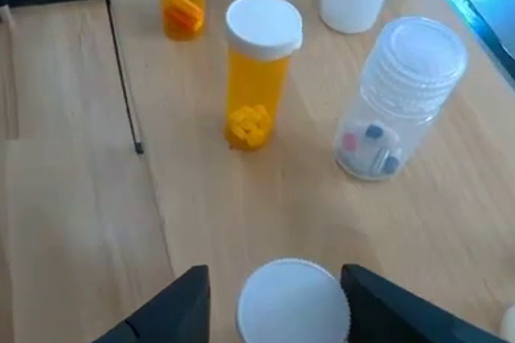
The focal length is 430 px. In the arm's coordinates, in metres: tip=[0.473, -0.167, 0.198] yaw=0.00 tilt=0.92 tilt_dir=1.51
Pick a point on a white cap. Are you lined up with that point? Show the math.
White cap: pixel (293, 317)
Going straight down, the gripper lands at: (283, 280)
Offset right in the picture ≈ 0.000 m
Offset up in the picture ≈ -0.013 m
Picture right, in the arm's axes = (cos(yaw), sin(yaw)) = (cos(0.00), sin(0.00)) = (1.000, 0.000)
Picture up, in the arm's axes = (-sin(yaw), cos(yaw)) = (0.000, 1.000)
Move = offset right × picture right + offset up × picture up = 0.000 × (1.000, 0.000) + (-0.013) × (0.000, 1.000) = (0.000, -0.013) m
New position = tip + move = (0.473, -0.167) + (0.000, -0.013) = (0.473, -0.180) m
Distance to move = √(0.000² + (-0.013)²) = 0.013 m
Lined up (within 0.02 m)? 0.013 < 0.02, so yes
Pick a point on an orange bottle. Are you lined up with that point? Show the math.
Orange bottle: pixel (257, 68)
Going straight down, the gripper lands at: (283, 280)
Offset right in the picture ≈ -0.005 m
Offset up in the picture ≈ 0.079 m
Picture right, in the arm's axes = (cos(yaw), sin(yaw)) = (cos(0.00), sin(0.00)) = (1.000, 0.000)
Picture up, in the arm's axes = (-sin(yaw), cos(yaw)) = (0.000, 1.000)
Move = offset right × picture right + offset up × picture up = -0.005 × (1.000, 0.000) + 0.079 × (0.000, 1.000) = (-0.005, 0.079) m
New position = tip + move = (0.473, -0.167) + (-0.005, 0.079) = (0.468, -0.088) m
Distance to move = √((-0.005)² + 0.079²) = 0.079 m
Lined up (within 0.02 m)? 0.079 ≥ 0.02, so no
